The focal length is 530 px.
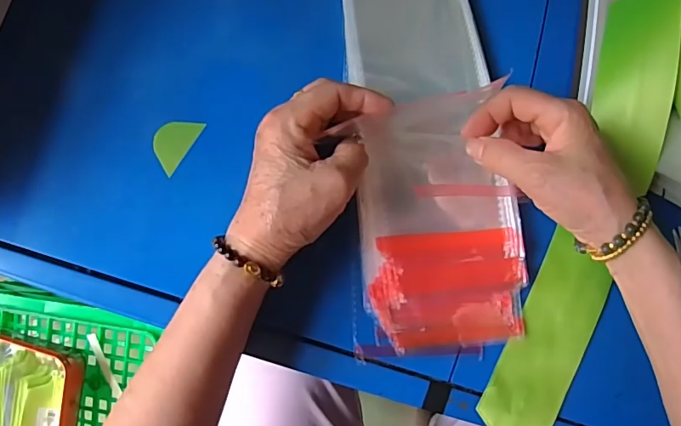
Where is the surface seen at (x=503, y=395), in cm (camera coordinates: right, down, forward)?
(11.8, 12.6, 34.5)

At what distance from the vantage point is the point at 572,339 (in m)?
0.35

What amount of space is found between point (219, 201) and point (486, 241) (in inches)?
7.17

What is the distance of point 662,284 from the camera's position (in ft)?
0.82

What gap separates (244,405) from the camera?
433mm

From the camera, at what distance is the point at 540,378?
0.35m

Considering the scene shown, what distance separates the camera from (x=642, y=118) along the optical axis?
12.95 inches

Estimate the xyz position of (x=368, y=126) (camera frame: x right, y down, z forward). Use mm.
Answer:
(19, -59, 354)

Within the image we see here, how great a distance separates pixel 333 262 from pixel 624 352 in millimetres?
238

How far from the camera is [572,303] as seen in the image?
357mm

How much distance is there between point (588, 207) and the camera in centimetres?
26.7

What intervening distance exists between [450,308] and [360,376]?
0.08 meters

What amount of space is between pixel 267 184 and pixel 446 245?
13.0 centimetres

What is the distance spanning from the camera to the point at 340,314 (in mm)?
345

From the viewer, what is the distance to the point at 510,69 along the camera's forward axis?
0.38m

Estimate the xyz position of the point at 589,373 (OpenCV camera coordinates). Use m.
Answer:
(0.192, 0.112, 0.353)
